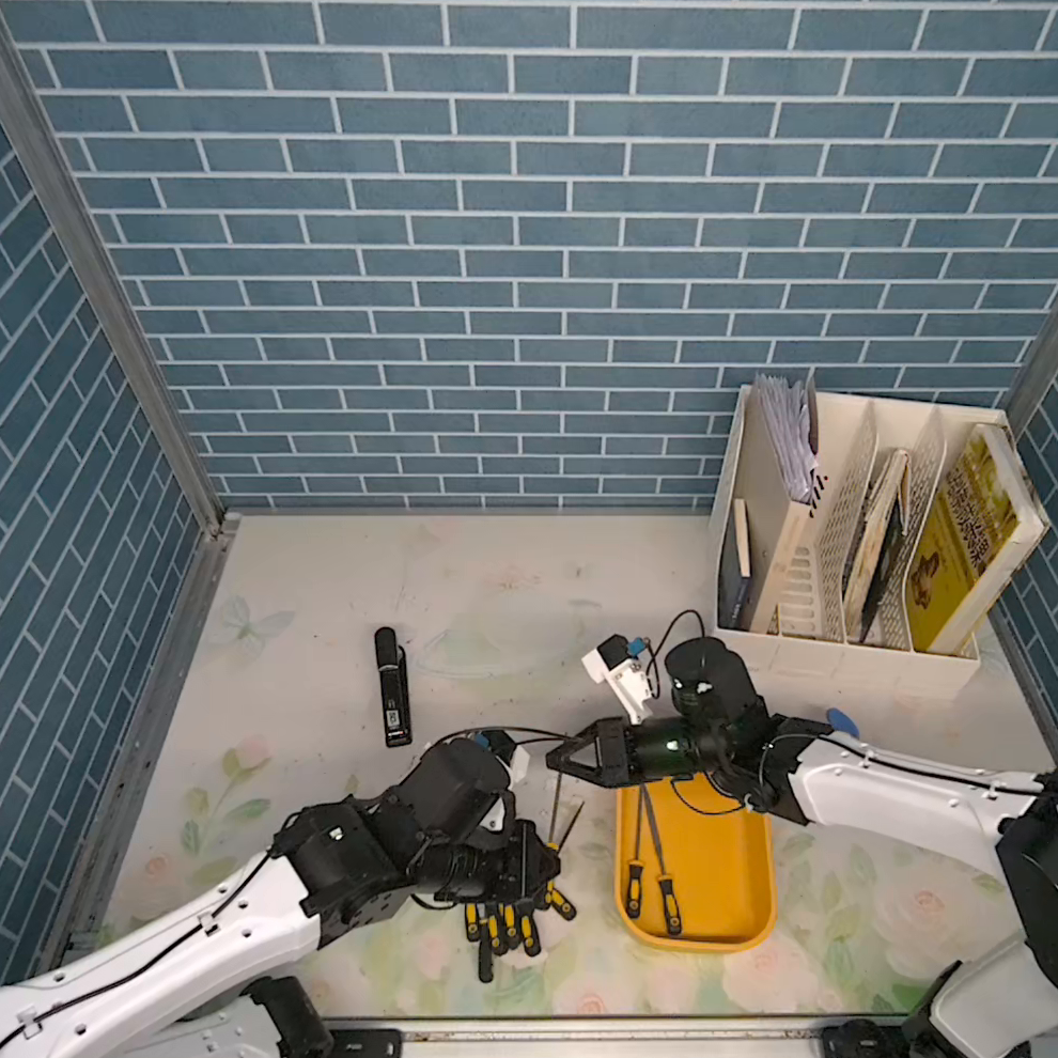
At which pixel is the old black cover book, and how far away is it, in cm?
(870, 582), 103.9 cm
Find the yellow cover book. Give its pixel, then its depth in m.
(990, 526), 0.901 m
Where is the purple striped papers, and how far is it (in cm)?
(789, 405), 93.6 cm
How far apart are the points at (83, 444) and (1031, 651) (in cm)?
127.3
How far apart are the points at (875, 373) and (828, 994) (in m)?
0.775
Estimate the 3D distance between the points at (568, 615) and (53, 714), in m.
0.632
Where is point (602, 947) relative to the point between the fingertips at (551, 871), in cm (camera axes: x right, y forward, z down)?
5.2, 8.1, 11.0
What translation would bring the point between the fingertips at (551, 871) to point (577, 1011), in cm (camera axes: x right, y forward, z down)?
2.5, 4.1, 15.6
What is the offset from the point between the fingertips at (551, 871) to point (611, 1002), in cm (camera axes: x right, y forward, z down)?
6.0, 5.1, 15.2
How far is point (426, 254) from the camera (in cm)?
94.9
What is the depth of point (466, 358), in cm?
106.1
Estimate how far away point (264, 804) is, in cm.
93.1
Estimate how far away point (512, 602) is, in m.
1.124
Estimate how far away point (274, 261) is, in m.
0.951
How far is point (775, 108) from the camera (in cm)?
82.4
